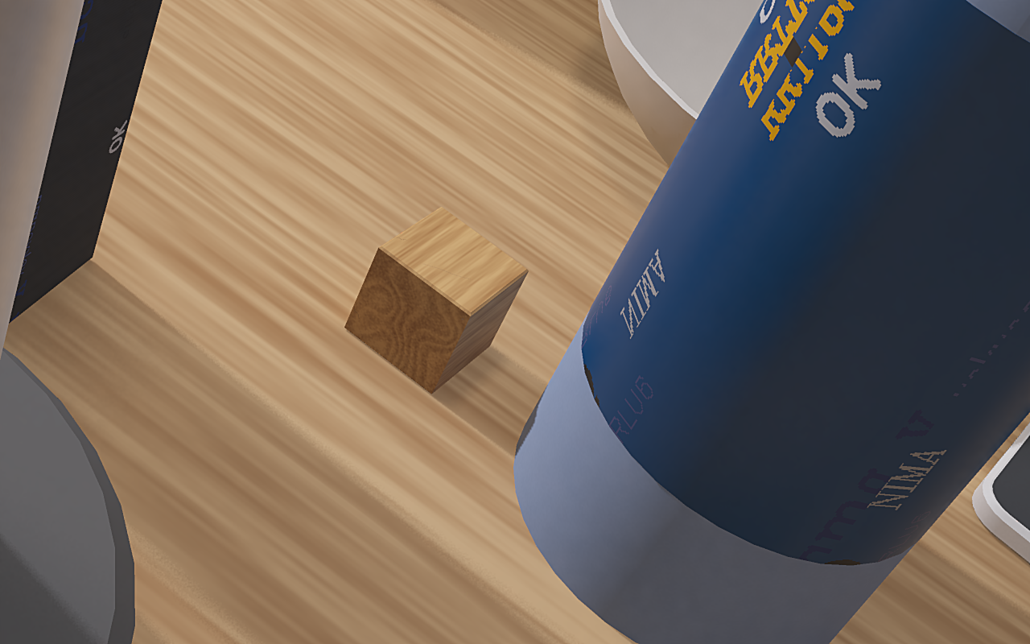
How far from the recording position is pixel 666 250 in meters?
0.293

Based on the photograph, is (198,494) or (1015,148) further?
(198,494)

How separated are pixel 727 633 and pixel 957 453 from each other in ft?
0.211

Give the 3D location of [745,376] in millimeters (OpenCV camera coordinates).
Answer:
(43, 10, 281)

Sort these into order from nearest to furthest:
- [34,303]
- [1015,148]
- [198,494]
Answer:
[1015,148]
[198,494]
[34,303]

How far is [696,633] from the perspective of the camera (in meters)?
0.318

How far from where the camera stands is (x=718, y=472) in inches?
11.52

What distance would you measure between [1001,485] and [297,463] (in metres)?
0.195

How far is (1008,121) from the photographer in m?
0.237

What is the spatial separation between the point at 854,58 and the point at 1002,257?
4.1cm

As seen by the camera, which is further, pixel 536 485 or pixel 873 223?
pixel 536 485

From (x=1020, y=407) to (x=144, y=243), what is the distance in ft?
0.657

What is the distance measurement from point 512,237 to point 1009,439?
0.156 meters

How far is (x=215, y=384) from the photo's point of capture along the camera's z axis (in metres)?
0.331

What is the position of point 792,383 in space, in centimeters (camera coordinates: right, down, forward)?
(5.1, 1.1, 27.6)

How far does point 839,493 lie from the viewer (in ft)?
0.946

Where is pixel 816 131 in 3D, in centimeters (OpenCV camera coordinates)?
(5.2, -3.3, 25.7)

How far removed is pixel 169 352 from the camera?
333mm

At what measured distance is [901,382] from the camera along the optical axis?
270 mm

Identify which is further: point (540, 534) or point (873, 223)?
point (540, 534)

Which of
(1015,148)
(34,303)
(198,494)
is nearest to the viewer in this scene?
(1015,148)

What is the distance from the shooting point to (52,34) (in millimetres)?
155

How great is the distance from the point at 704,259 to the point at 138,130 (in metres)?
0.173
